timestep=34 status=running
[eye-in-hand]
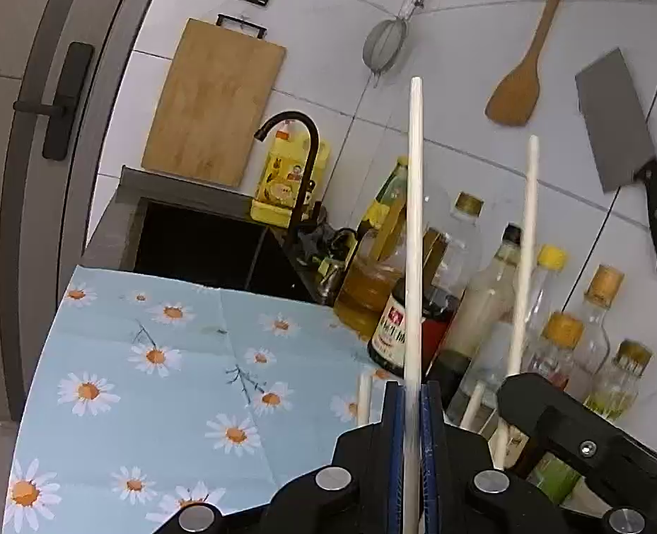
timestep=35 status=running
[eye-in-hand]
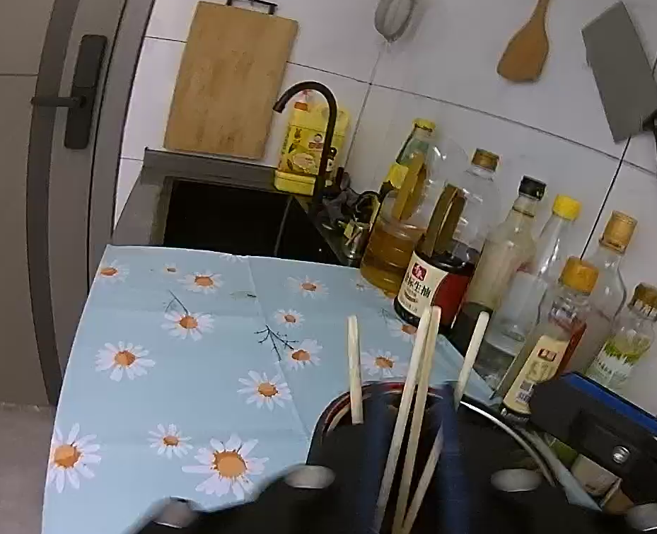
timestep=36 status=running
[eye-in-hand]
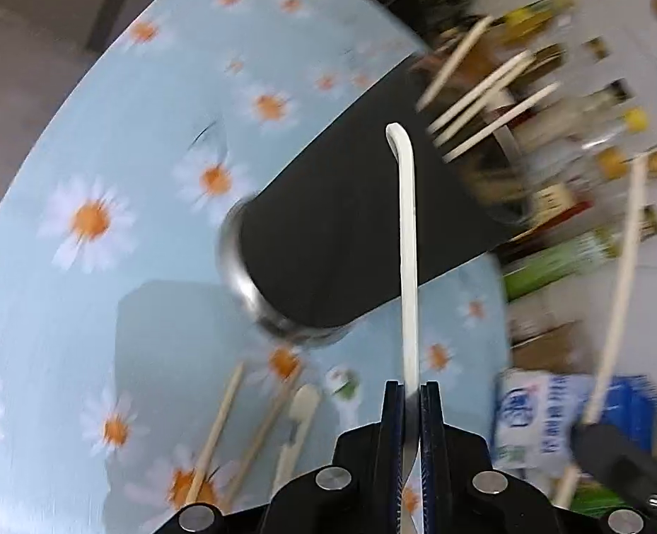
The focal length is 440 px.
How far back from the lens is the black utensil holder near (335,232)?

21.4 cm

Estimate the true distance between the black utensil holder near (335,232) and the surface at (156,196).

12.8 cm

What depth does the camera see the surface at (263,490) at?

22.5 cm

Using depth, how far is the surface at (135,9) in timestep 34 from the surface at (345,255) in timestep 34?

76.9 cm

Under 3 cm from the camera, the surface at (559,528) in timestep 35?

nope

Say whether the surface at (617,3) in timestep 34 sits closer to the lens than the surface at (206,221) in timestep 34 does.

yep

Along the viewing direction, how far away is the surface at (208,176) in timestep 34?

103.2 cm

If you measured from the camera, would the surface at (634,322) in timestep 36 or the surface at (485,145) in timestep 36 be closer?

the surface at (485,145) in timestep 36

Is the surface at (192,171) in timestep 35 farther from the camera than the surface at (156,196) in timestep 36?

yep

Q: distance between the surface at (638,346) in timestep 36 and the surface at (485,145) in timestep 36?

30.9 cm

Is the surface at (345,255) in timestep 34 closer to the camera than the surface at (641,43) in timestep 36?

nope

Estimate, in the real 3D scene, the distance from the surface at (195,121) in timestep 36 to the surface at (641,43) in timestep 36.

64.8 cm

